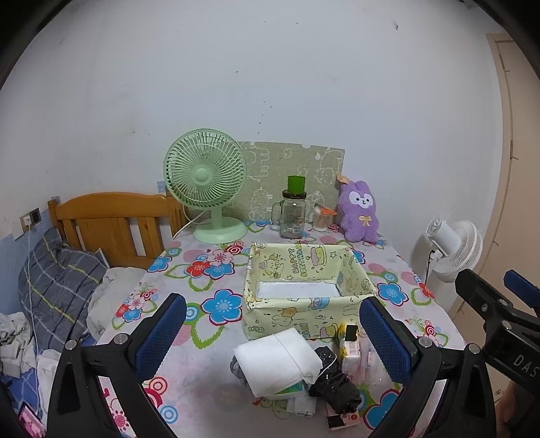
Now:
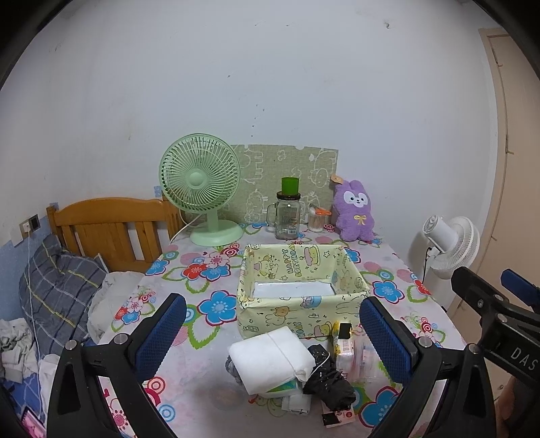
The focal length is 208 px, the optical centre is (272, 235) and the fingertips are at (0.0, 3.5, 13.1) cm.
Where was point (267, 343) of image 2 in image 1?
[274, 345]
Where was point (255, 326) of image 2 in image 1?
[261, 326]
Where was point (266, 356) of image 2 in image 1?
[273, 358]
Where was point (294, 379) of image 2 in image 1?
[301, 381]
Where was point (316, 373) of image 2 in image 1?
[323, 376]
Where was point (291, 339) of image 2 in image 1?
[299, 341]
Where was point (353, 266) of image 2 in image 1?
[360, 268]
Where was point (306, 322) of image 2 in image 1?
[312, 323]
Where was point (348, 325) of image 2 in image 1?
[355, 327]
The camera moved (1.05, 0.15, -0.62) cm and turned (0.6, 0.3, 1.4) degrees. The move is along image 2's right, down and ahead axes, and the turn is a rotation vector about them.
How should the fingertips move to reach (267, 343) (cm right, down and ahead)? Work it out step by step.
Match in image 1: (274, 345)
Lens distortion: too large to triangulate
Estimated depth ≈ 23.0 cm
Right of the camera ≈ -0.5 cm
Down from the camera ≈ 13.2 cm
From the fingertips = (right, down, depth) - fingertips = (-0.5, 13.2, 23.0) - (0.0, 3.5, 13.1) = (-0.5, 9.7, 9.9) cm
If I closed now, would that point be between the fingertips? no
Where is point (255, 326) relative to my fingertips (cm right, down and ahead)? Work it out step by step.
Match in image 1: (261, 326)
Lens distortion: small
Without the rotation = (261, 326) rotated by (-0.6, -0.3, -1.4) degrees = (262, 329)
Shift in x = 262 - 255 = 7 px, too small to triangulate
Estimated depth ≈ 28.5 cm
Right of the camera ≈ -2.4 cm
Down from the camera ≈ 13.3 cm
From the fingertips = (right, down, depth) - fingertips = (-2.4, 13.3, 28.5) - (0.0, 3.5, 13.1) = (-2.4, 9.8, 15.4) cm
If I closed now, would that point be between the fingertips? no
